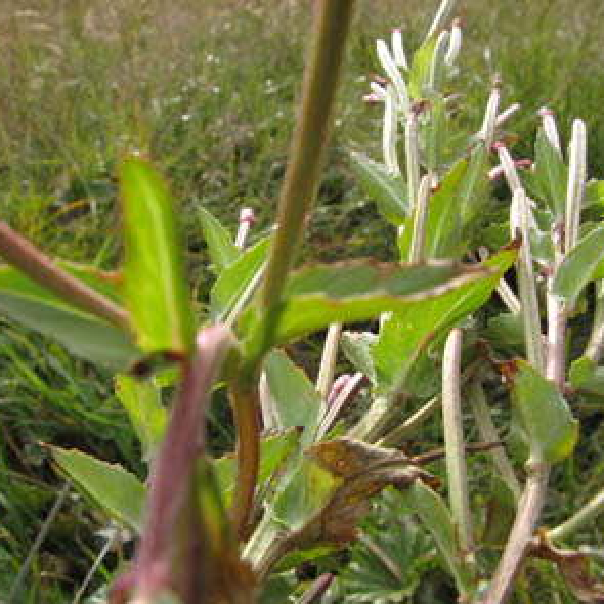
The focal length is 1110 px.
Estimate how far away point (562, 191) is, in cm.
28.2
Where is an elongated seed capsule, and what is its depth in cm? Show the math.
Location: (527, 281)
Edges: (519, 189), (537, 369)
Size in pixels = sqrt((537 - 519)**2 + (369 - 189)**2) = 181 px
Actual size ~ 4.2 cm
Distance from the camera = focal length * actual size / size in pixels = 1110 * 4.2 / 181 = 25.8 cm
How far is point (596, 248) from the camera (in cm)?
24.4
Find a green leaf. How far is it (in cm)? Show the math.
Location: (359, 293)
Edges: (244, 320), (484, 269)
Size in pixels = sqrt((484 - 244)**2 + (320 - 269)**2) = 245 px
Actual size ~ 3.5 cm
Distance from the camera = focal length * actual size / size in pixels = 1110 * 3.5 / 245 = 15.9 cm
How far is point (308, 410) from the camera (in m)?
0.22
